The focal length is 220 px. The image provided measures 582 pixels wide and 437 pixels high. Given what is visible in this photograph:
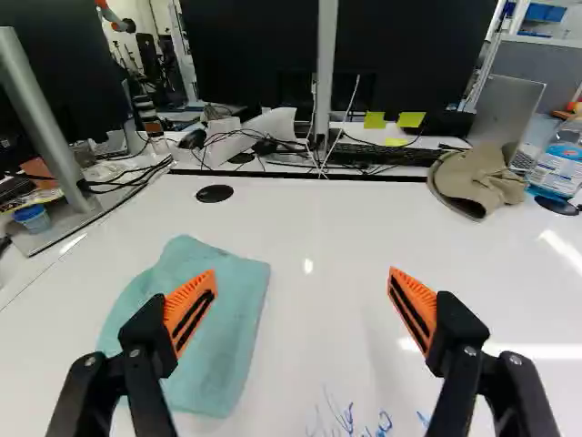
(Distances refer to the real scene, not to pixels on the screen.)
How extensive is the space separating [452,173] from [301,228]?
1.447ft

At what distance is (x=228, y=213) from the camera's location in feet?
1.46

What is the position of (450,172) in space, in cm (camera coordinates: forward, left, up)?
(55.8, -39.2, 14.1)

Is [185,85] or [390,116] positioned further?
[185,85]

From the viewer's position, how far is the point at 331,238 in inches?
15.17

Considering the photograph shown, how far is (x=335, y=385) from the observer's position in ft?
0.70

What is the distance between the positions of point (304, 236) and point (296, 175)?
253 mm

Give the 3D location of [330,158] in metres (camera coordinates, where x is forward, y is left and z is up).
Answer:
(0.634, -0.092, 0.199)

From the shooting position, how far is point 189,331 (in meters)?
0.14

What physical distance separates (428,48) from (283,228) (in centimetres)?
55.4

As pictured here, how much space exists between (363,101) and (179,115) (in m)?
3.96

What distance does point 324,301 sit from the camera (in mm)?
286

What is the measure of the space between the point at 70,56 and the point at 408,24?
0.78 meters

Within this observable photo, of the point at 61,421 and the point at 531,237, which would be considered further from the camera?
the point at 531,237

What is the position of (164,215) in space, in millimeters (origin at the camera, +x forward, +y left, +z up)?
(434, 271, 23)

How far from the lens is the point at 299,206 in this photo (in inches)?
18.41

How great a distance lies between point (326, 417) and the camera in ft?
0.64

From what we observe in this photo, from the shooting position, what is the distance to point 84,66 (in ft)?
1.68

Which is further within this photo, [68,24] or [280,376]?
[68,24]

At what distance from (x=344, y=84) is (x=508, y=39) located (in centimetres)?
256.0

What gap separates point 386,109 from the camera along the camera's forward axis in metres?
0.61

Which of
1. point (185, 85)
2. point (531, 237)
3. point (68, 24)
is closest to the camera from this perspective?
point (531, 237)

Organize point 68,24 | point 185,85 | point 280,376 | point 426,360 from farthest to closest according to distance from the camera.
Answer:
point 185,85 > point 68,24 > point 280,376 > point 426,360
